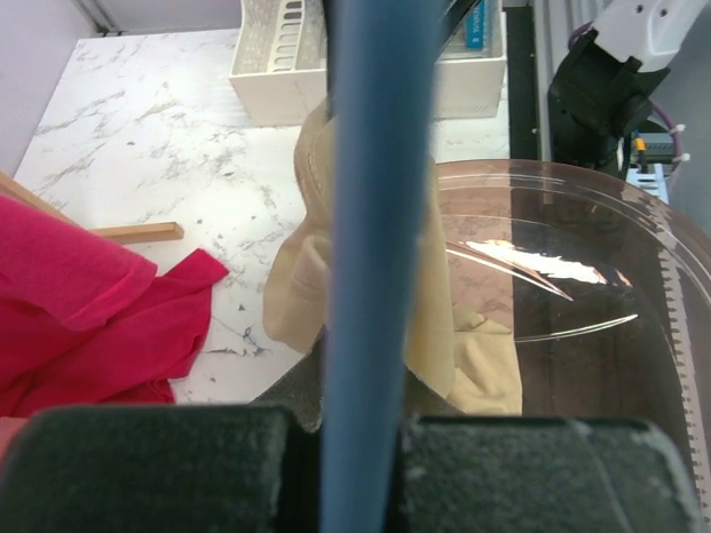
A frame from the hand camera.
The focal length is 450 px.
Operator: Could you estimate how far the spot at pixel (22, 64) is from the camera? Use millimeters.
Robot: 675 mm
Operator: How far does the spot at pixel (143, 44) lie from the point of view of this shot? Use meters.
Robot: 0.738 m
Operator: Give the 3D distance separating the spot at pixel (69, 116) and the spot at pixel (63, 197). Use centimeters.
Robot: 15.5 cm
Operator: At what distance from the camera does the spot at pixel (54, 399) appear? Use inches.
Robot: 18.0 in
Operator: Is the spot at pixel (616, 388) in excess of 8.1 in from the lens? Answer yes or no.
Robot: yes
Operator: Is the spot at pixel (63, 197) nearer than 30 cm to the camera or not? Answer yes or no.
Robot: no
